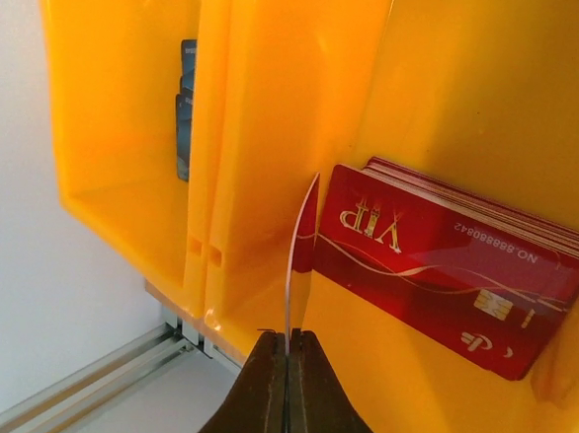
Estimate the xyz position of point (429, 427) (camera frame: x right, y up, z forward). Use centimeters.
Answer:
(4.3, -6.6, 12.0)

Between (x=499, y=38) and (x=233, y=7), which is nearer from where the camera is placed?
(x=233, y=7)

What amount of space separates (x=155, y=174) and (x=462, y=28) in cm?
18.4

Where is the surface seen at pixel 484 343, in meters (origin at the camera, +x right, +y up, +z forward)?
(0.072, -0.047, 0.143)

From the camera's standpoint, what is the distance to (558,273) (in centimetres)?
12.3

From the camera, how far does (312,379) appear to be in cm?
6.7

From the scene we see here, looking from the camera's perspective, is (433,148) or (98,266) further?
(98,266)

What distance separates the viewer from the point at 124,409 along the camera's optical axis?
0.31 m

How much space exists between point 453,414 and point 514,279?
4.9 centimetres

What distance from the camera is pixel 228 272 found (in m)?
0.14

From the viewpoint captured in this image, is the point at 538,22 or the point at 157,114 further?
the point at 157,114

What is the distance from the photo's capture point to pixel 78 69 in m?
0.18

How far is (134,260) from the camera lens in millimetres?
175

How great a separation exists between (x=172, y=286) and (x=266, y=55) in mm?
99

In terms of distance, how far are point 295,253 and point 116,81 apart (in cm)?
13.4

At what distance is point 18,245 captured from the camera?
24.0cm

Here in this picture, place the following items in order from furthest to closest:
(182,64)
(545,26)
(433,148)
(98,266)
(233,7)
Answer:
(98,266) > (182,64) > (433,148) > (545,26) > (233,7)

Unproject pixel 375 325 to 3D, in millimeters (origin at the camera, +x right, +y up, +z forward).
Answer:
(35, -45, 158)

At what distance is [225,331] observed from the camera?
0.484 feet

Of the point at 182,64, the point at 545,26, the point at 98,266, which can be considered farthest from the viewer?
the point at 98,266

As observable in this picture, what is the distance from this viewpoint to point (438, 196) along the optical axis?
14.5 cm

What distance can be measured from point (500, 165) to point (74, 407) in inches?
13.17

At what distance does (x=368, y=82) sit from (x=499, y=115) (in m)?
0.05
